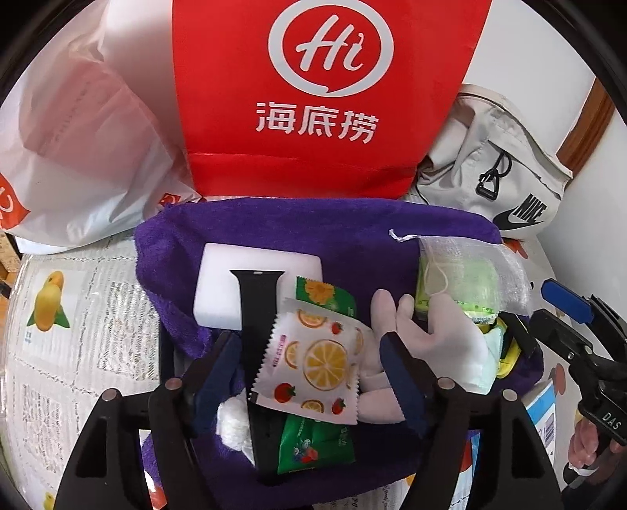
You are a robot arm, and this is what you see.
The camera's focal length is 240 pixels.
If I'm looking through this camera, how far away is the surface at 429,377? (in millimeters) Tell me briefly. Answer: It's roughly 75 mm from the lens.
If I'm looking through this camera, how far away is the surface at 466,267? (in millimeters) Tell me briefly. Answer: It's roughly 169 mm from the lens.
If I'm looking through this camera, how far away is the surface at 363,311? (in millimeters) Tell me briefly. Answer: It's roughly 185 mm from the lens.
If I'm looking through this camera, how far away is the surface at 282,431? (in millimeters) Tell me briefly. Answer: It's roughly 114 mm from the lens.
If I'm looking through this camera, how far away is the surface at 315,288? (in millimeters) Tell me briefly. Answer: It's roughly 151 mm from the lens.
